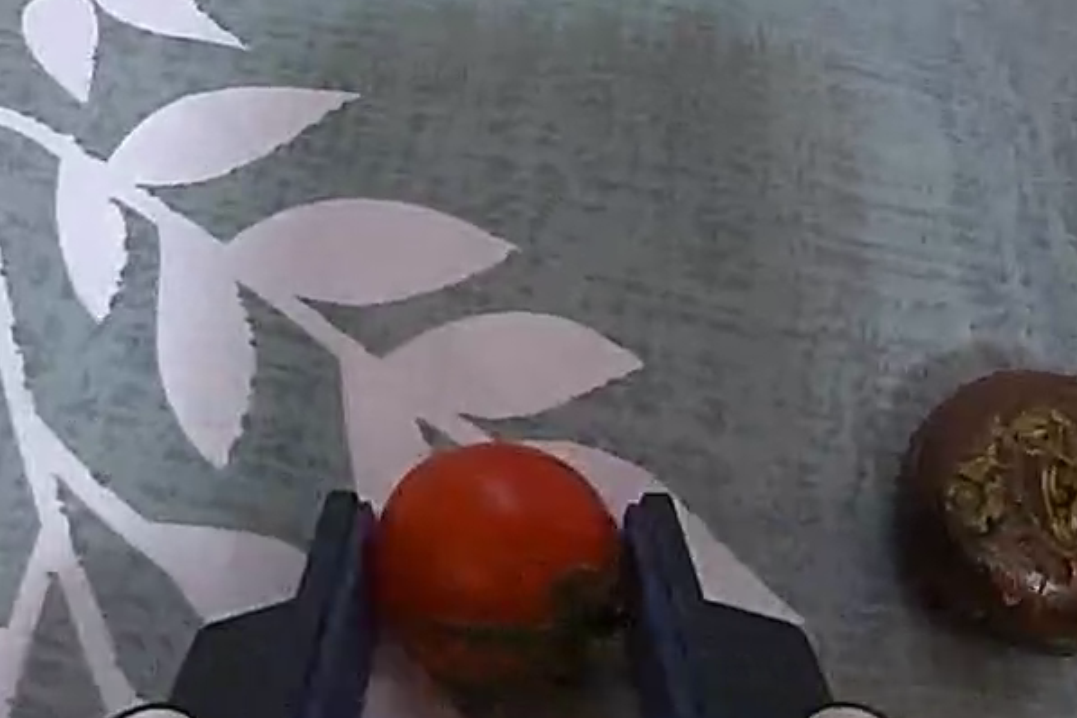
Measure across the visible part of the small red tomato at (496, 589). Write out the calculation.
Physical size: about 2.7 cm
Opposite edges: (496, 441), (496, 690)
Size in pixels = 690 - 441 = 249 px
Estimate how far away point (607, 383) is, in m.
0.148
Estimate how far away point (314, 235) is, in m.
0.155
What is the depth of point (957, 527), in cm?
12.6
